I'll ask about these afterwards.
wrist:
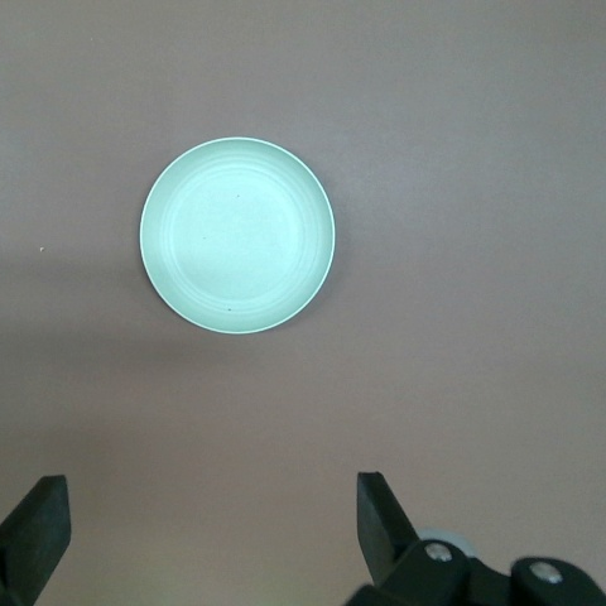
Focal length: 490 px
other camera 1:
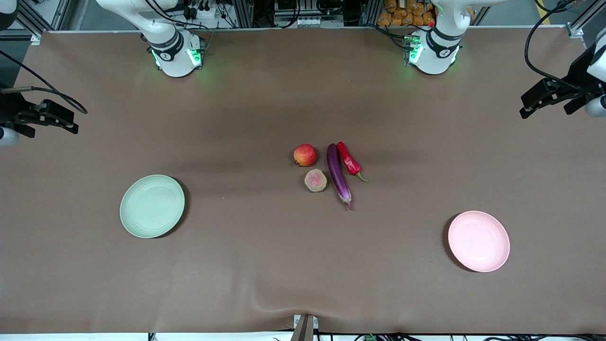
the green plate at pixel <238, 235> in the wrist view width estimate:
9.1 inches
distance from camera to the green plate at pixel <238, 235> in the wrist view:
23.3 inches
